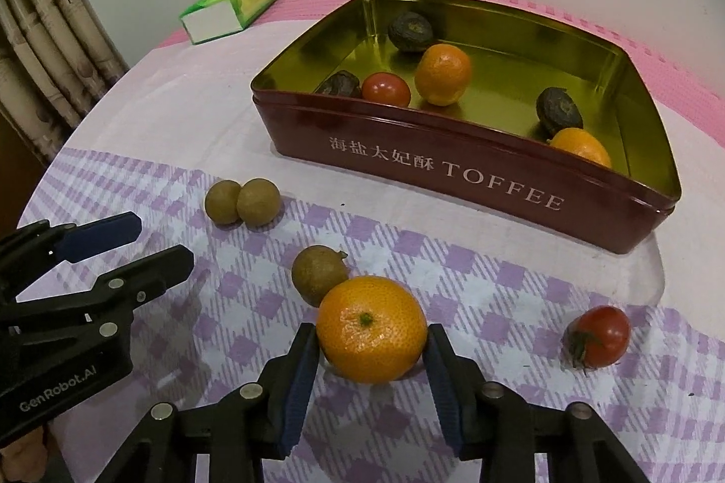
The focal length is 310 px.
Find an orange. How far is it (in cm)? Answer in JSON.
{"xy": [370, 329], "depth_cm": 10.1}
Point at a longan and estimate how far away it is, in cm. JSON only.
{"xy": [319, 273], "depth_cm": 12.4}
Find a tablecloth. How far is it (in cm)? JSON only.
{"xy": [422, 464], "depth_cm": 10.4}
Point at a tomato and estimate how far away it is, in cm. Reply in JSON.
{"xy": [599, 336], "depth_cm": 9.6}
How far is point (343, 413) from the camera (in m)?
0.118
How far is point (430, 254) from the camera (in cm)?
14.4
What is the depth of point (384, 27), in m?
0.235
